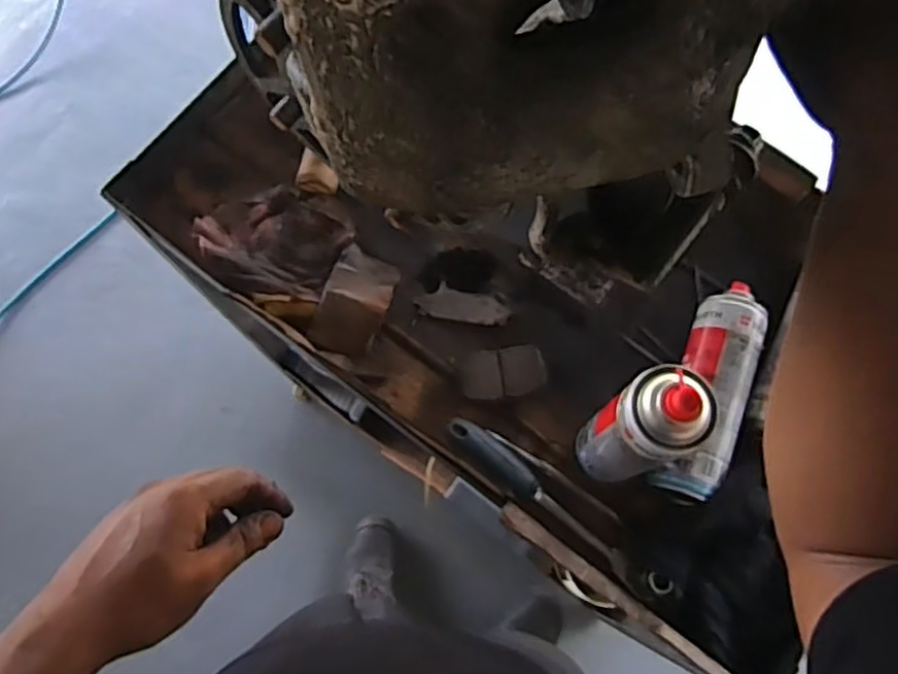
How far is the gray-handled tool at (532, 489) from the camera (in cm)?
65.9
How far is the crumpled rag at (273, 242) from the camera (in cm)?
73.9
